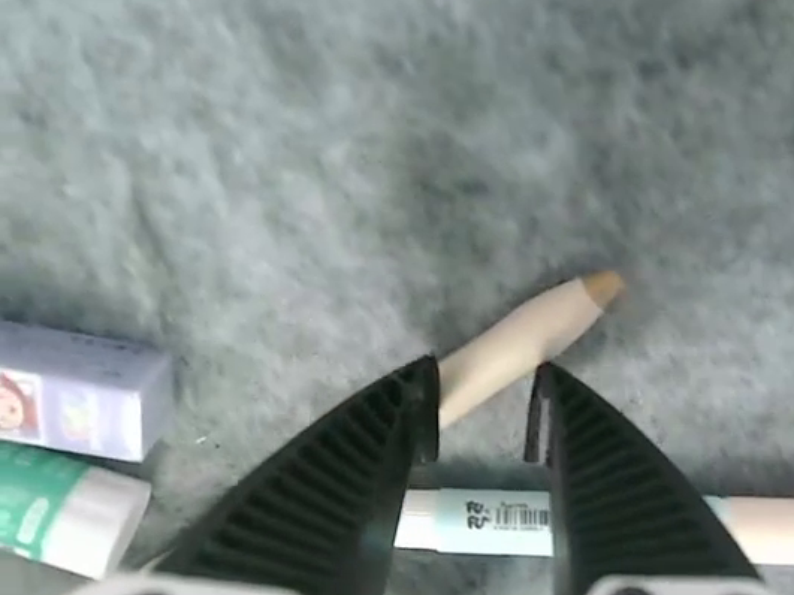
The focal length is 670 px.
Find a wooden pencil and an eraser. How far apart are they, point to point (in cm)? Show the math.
Wooden pencil: at (545, 320), depth ≈ 12.0 cm
Eraser: at (74, 390), depth ≈ 11.9 cm
Difference in the image plane ≈ 8.4 cm
Depth difference = 12.0 − 11.9 = 0.1 cm
Distance = √(difference in the image plane² + depth difference²) = √(8.4² + 0.1²) = 8.4 cm
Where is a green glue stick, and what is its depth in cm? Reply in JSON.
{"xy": [59, 512], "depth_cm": 13.1}
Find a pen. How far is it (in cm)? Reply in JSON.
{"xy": [507, 515], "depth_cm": 13.7}
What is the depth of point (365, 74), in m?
0.109
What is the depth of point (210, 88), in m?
0.110
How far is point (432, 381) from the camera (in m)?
0.124
